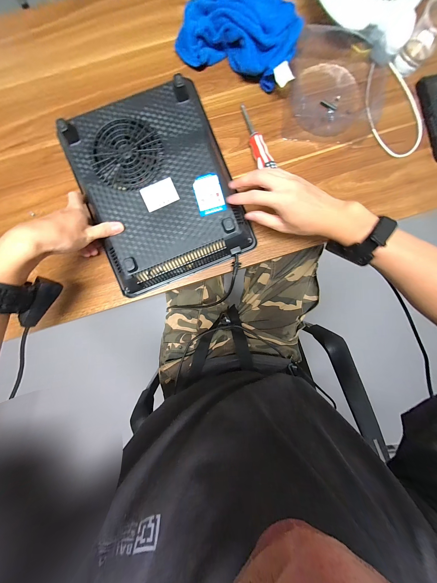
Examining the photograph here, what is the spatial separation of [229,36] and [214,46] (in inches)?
1.29

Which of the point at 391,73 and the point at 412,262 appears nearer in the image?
the point at 412,262

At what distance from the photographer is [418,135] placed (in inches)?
16.04

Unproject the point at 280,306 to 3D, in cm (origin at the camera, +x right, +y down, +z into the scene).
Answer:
(15.7, 3.8, 49.4)

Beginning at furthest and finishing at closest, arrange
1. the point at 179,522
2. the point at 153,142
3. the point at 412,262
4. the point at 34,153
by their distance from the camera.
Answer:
the point at 34,153 → the point at 153,142 → the point at 412,262 → the point at 179,522

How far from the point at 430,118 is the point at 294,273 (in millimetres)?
405

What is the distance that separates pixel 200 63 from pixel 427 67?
50.4 centimetres

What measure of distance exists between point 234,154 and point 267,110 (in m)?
0.105

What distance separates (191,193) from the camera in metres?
0.338

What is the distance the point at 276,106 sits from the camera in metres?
0.389

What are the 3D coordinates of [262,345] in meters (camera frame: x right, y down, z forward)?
(0.117, 0.143, 0.520)

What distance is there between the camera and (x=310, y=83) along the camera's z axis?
0.388 meters

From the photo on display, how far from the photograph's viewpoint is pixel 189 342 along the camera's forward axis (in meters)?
0.515

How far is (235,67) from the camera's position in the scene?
38.5cm

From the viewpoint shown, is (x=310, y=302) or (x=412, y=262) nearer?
(x=412, y=262)

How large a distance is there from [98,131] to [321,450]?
0.574 metres

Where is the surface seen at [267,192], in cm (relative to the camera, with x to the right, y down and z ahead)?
(6.9, -14.1, 28.1)

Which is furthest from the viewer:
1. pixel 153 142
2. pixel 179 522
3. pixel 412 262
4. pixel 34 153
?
pixel 34 153

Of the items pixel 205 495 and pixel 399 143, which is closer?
pixel 205 495

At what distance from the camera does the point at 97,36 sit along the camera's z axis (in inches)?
15.70

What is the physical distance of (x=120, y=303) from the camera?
0.388 m

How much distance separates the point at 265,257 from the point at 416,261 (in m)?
0.213

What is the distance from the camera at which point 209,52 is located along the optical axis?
1.232 feet
